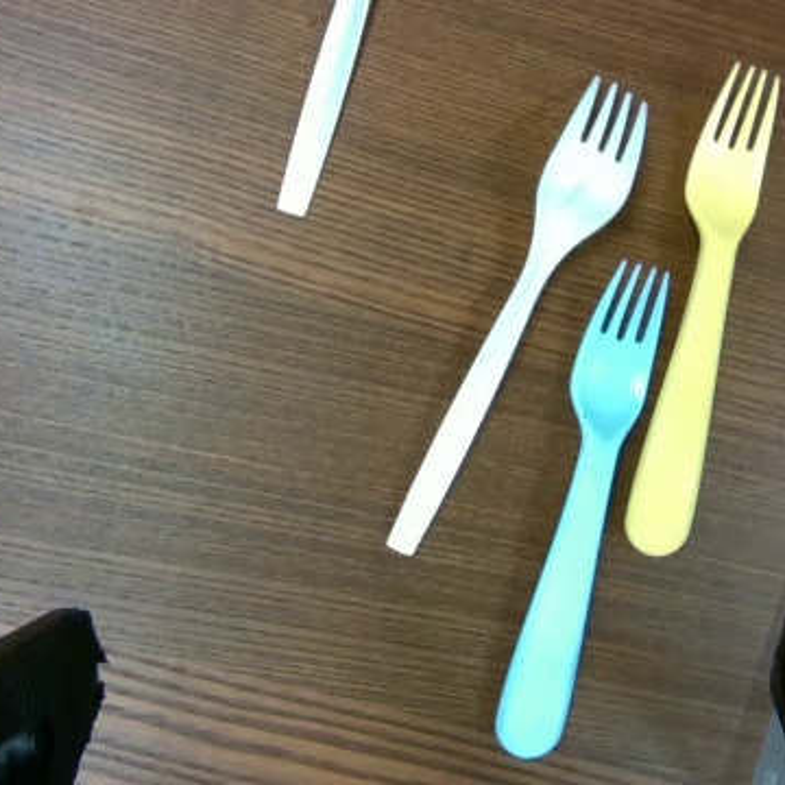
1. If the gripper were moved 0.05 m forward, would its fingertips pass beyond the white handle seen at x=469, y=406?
no
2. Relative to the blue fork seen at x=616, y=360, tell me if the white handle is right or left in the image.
left
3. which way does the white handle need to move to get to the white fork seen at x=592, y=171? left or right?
right
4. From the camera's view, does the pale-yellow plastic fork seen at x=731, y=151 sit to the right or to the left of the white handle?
right
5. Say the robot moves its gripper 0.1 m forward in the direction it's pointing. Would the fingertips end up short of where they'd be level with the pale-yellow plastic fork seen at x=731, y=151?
yes
